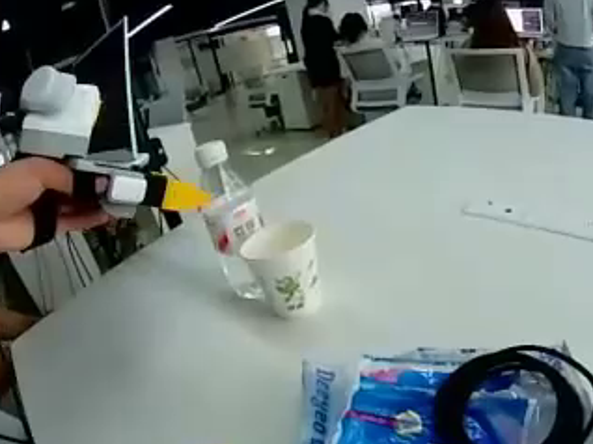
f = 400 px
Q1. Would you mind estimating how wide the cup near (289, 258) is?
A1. 5.7 cm

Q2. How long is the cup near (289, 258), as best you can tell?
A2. 9.6 cm

